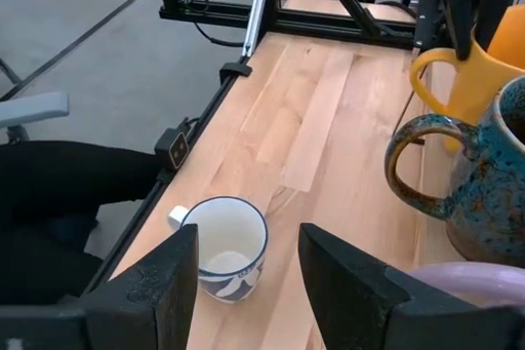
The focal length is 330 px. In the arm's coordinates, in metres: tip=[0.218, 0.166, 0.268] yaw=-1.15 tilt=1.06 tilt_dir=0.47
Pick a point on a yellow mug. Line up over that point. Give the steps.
Yellow mug: pixel (518, 53)
Where the gripper would land: below the picture
Gap right in the picture ~ 0.220 m
Gap up in the picture ~ 0.188 m
Picture right, in the arm's axes = (cos(yaw), sin(yaw)) = (cos(-1.15), sin(-1.15)) = (0.408, -0.913)
Picture up, in the arm's axes = (-sin(yaw), cos(yaw)) = (0.913, 0.408)
Move = gap right * picture right + gap up * picture up = 0.220 * (0.408, -0.913) + 0.188 * (0.913, 0.408) = (0.261, -0.124) m
Target = tip + move = (0.218, 0.166) + (0.261, -0.124) = (0.479, 0.042) m
Length of the move = sqrt(0.261**2 + (-0.124)**2) = 0.289 m
Lined up to begin with (within 0.02 m)? 0.289 >= 0.02, so no
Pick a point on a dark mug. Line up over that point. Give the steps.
Dark mug: pixel (495, 207)
Where the gripper would land: below the picture
Gap right in the picture ~ 0.137 m
Gap up in the picture ~ 0.049 m
Picture right, in the arm's axes = (cos(yaw), sin(yaw)) = (cos(-1.15), sin(-1.15)) = (0.408, -0.913)
Picture up, in the arm's axes = (-sin(yaw), cos(yaw)) = (0.913, 0.408)
Move = gap right * picture right + gap up * picture up = 0.137 * (0.408, -0.913) + 0.049 * (0.913, 0.408) = (0.101, -0.105) m
Target = tip + move = (0.218, 0.166) + (0.101, -0.105) = (0.319, 0.061) m
Length of the move = sqrt(0.101**2 + (-0.105)**2) = 0.146 m
Lined up to begin with (within 0.02 m)? 0.146 >= 0.02, so no
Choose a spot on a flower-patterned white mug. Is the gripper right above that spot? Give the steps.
Flower-patterned white mug: pixel (234, 234)
Where the gripper would land: below the picture
Gap right in the picture ~ -0.015 m
Gap up in the picture ~ 0.109 m
Picture right, in the arm's axes = (cos(yaw), sin(yaw)) = (cos(-1.15), sin(-1.15)) = (0.408, -0.913)
Picture up, in the arm's axes = (-sin(yaw), cos(yaw)) = (0.913, 0.408)
Move = gap right * picture right + gap up * picture up = -0.015 * (0.408, -0.913) + 0.109 * (0.913, 0.408) = (0.093, 0.058) m
Target = tip + move = (0.218, 0.166) + (0.093, 0.058) = (0.311, 0.224) m
Length of the move = sqrt(0.093**2 + 0.058**2) = 0.110 m
Lined up (within 0.02 m)? 0.110 >= 0.02, so no
